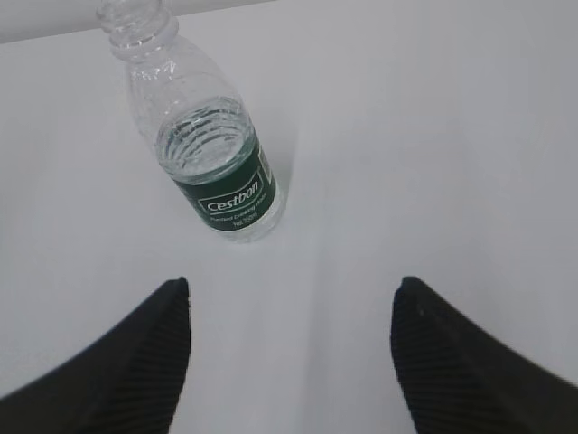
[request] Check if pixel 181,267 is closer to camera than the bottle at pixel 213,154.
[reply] Nope.
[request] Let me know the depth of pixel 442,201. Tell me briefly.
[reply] Roughly 302 mm from the viewpoint.
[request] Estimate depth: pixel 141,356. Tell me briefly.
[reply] Maybe 86 mm.
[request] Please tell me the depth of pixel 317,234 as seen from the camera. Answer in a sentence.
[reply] Its depth is about 311 mm.
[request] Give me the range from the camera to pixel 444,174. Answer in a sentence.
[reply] I'd estimate 314 mm.
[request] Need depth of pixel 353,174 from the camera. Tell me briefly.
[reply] Estimated at 332 mm.
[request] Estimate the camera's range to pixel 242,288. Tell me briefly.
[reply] 301 mm.
